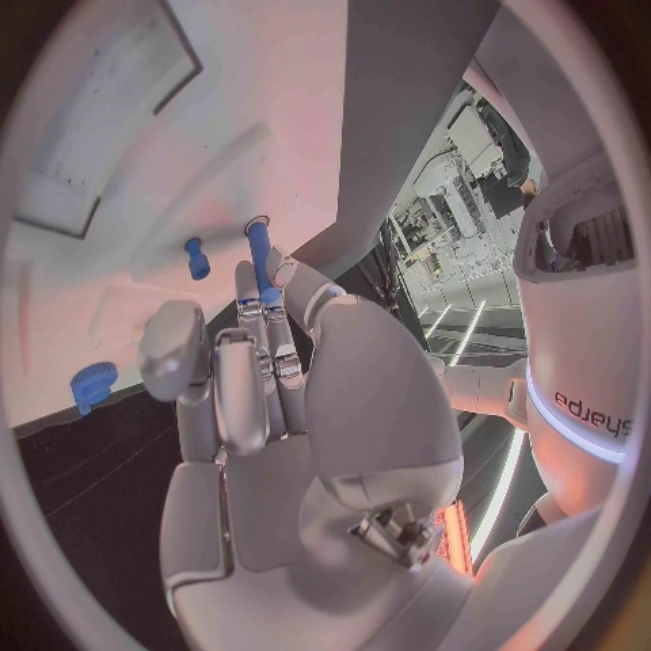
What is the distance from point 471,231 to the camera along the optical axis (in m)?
1.812

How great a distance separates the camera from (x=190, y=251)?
9.6cm

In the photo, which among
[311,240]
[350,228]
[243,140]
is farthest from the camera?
[350,228]

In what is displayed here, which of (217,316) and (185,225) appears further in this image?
(217,316)

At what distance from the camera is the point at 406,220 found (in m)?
2.755

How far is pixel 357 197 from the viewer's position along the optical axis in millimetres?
209

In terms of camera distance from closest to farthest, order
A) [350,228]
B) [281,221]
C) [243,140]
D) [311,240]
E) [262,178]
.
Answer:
1. [243,140]
2. [262,178]
3. [281,221]
4. [311,240]
5. [350,228]

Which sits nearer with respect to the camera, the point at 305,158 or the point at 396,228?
the point at 305,158

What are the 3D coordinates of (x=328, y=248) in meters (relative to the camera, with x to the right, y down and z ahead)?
(0.019, -0.110, 0.316)

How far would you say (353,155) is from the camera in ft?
0.431

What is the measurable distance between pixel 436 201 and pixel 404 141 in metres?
2.805

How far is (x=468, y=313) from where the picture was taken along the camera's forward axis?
3.253m

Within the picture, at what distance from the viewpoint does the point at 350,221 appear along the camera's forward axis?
10.57 inches

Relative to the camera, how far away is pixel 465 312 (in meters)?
3.336

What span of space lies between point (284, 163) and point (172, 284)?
0.112m

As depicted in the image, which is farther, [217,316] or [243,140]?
[217,316]

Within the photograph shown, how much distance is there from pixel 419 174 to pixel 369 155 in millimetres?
2309

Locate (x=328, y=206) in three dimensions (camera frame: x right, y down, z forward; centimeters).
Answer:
(1.2, -10.7, 18.9)

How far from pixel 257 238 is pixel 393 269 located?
23.58 inches

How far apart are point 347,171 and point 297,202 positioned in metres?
0.056

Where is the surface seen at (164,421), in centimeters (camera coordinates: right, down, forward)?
(-69.0, 34.7, 59.6)

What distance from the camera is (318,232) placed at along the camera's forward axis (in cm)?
23.0
